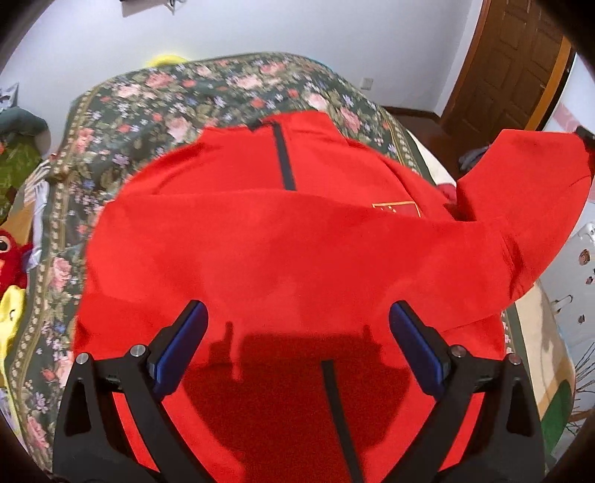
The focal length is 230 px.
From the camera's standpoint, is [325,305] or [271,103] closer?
[325,305]

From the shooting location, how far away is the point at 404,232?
0.202 m

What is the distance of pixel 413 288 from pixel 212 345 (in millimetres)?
178

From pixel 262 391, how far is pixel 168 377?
105 millimetres

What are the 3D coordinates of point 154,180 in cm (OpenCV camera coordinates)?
(-18.0, -7.5, 24.0)

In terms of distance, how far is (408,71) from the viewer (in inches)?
47.27

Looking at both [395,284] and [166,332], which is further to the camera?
[395,284]

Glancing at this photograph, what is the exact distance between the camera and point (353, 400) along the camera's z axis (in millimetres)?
143

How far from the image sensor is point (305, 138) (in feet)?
0.836

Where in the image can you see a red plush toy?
(9, 256)

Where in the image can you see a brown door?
[510,63]

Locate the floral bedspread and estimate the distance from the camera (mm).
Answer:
[156, 112], 299 mm

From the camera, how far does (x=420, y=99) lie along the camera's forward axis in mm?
1453

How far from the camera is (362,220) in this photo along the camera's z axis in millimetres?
209

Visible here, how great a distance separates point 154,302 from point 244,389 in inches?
4.41

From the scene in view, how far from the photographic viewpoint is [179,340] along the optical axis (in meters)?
0.077

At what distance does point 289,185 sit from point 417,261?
5.63 inches

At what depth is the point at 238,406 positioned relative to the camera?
0.136m

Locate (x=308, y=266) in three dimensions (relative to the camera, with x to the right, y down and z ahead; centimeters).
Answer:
(0.9, 2.2, 18.8)

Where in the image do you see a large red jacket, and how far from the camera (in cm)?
(298, 253), 19.2 cm
